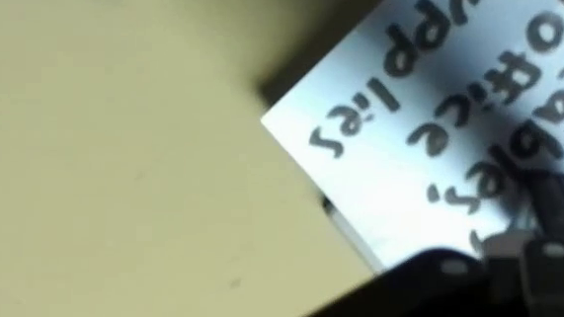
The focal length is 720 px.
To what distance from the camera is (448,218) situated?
175 millimetres

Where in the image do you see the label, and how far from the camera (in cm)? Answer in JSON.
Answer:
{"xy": [406, 104], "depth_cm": 17.5}

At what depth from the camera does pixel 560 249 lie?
12.0 cm

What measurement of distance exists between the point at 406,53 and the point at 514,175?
3.9 centimetres

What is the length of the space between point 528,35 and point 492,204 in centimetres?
4.1

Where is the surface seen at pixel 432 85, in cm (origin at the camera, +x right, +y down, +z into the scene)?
(3.6, -1.8, 17.1)

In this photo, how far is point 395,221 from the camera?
0.595 ft

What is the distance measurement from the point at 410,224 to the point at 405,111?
0.094 feet

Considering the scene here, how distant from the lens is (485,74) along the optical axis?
0.16 metres

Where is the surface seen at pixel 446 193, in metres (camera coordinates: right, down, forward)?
(0.040, 0.009, 0.174)

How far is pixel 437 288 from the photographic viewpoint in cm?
11.0

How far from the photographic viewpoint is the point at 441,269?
0.12m

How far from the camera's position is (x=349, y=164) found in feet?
0.61

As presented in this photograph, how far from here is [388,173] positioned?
0.18 metres

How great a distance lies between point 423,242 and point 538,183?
37 mm
